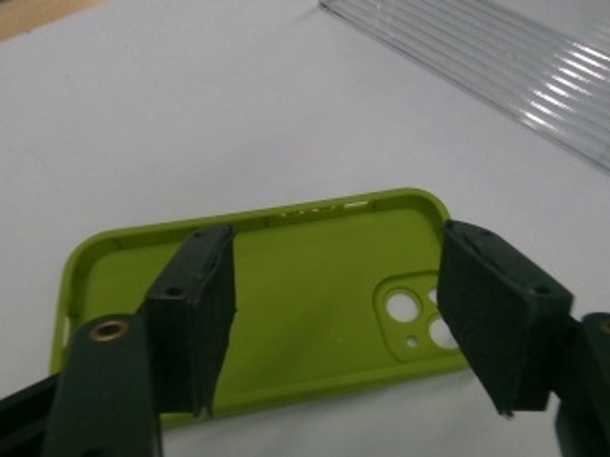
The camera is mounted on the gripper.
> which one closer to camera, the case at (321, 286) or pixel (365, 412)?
pixel (365, 412)
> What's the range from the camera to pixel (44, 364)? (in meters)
0.148
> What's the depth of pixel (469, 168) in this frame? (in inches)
8.1
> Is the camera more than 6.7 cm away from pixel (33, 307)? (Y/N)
Y
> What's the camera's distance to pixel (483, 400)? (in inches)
5.7
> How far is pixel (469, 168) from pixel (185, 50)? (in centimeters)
18.3
